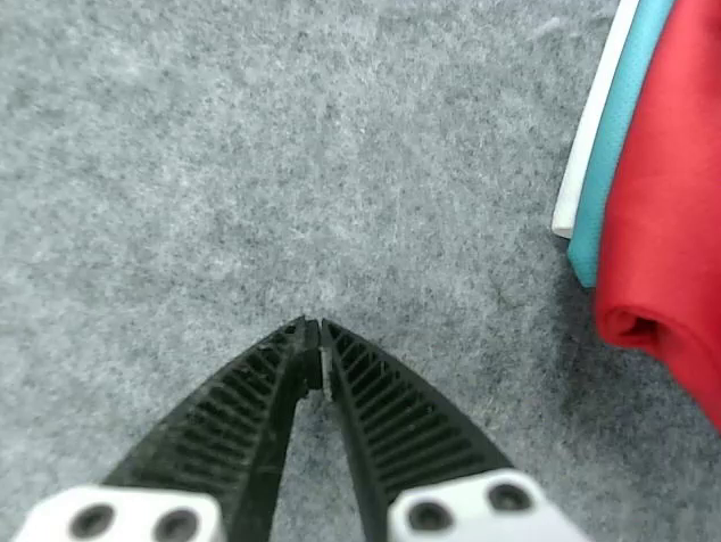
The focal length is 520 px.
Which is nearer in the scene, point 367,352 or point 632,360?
point 367,352

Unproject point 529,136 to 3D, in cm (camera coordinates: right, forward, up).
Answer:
(5.0, 15.2, 4.0)

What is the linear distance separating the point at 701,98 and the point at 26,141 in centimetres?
15.9

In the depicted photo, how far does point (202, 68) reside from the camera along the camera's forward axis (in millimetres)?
136

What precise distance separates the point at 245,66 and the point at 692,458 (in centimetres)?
17.4

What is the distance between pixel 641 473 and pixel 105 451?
0.150 metres

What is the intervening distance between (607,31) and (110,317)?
0.165 m

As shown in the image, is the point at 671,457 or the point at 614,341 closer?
the point at 614,341

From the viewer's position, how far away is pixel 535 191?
152 mm

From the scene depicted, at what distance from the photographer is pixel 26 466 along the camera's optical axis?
125mm

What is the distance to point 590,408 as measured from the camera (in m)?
0.154

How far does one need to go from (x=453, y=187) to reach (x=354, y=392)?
2.74 inches

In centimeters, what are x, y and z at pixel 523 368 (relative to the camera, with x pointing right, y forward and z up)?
(4.7, 15.0, -2.8)

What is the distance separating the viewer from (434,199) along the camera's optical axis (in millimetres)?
147

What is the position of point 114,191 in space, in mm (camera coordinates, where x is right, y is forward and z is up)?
(-63, 131, 20)

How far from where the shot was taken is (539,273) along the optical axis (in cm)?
15.2

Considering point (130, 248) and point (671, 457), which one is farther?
point (671, 457)

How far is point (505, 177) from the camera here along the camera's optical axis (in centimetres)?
15.1

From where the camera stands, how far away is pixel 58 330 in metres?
0.128

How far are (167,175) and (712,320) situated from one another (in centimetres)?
12.8

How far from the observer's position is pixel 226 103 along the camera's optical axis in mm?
137
